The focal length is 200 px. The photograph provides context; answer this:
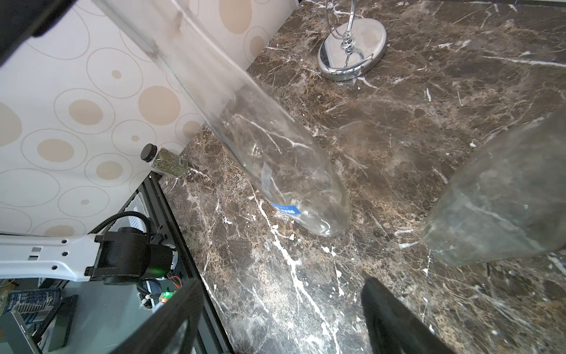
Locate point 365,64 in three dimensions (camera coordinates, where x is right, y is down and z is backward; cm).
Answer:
(16.8, -20.8, -39.6)

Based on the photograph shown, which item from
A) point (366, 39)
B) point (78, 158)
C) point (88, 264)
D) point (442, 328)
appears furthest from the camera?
point (78, 158)

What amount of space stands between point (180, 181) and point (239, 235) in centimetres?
26.8

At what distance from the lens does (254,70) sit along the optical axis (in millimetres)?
586

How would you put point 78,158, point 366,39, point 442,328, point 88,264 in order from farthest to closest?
point 78,158 → point 366,39 → point 88,264 → point 442,328

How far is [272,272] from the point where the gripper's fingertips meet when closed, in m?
0.27

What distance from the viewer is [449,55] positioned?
0.34 meters

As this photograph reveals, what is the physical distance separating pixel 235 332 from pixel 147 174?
52.9 centimetres

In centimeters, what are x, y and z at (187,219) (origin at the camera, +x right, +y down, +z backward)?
(-23.1, 9.9, -48.6)

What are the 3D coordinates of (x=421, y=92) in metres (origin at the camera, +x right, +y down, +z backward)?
(0.240, -0.134, -0.339)

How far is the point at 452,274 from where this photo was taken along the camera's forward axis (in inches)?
9.48

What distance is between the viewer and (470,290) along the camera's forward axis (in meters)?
0.23

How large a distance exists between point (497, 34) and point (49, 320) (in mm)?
1159

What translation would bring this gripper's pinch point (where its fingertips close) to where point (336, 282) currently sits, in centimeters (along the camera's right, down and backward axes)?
(8.0, 9.7, -19.8)

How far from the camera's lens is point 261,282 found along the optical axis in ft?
1.13

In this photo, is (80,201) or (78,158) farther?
(80,201)

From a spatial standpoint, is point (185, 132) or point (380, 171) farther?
point (185, 132)

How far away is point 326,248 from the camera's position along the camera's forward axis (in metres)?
0.32

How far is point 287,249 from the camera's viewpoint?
345 mm

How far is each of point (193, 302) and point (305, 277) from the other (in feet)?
0.85

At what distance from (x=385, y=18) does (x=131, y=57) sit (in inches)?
23.37

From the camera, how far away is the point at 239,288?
359 mm

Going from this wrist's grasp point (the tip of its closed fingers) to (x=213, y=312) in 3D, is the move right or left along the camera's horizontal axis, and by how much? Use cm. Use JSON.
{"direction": "left", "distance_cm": 12.7}

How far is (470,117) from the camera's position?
0.961ft

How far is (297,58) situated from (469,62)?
1.146 ft

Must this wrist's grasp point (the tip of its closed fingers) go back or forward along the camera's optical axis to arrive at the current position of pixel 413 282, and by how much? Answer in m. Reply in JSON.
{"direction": "forward", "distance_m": 0.159}

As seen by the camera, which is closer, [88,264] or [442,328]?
[442,328]
